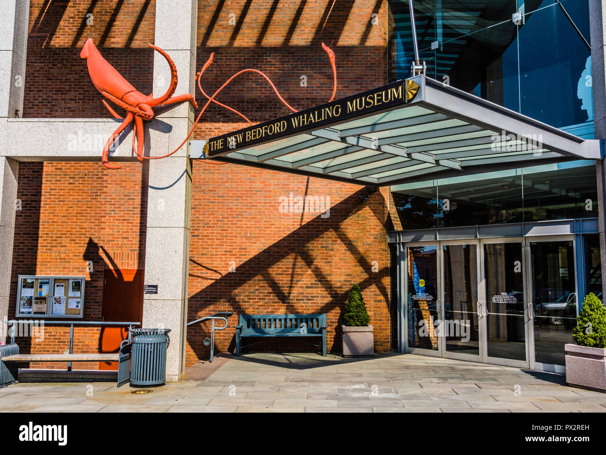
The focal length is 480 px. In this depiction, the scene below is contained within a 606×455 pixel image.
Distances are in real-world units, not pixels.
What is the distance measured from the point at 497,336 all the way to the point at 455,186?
11.6ft

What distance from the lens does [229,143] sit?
818cm

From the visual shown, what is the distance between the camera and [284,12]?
492 inches

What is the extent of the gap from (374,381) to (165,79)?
6763mm

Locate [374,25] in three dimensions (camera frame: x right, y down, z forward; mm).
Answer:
(1842, -5168, 12347)

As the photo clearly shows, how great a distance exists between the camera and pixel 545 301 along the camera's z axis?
963 cm

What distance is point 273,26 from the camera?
12471 mm

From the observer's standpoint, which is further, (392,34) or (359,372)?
(392,34)

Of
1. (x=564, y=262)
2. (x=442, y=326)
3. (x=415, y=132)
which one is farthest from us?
(x=442, y=326)

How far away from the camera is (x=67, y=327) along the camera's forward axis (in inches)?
471

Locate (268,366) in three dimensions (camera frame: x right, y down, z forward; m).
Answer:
(-0.72, 2.94, 10.17)

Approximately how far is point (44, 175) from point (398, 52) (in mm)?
9631

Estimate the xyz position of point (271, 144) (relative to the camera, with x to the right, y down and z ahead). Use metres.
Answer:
(-0.55, -1.46, 8.45)

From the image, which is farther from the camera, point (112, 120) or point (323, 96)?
point (323, 96)

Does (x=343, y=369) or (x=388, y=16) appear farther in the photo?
(x=388, y=16)

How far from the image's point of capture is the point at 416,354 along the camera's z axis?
11.7 metres

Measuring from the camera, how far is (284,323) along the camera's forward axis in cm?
1172

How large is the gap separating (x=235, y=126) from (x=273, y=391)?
6.96 metres

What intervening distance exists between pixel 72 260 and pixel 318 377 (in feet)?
23.3

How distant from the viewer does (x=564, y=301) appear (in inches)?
368

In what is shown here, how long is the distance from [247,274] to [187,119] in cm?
452

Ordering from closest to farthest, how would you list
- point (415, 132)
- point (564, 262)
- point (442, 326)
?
point (415, 132) → point (564, 262) → point (442, 326)

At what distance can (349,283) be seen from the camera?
12.0 m
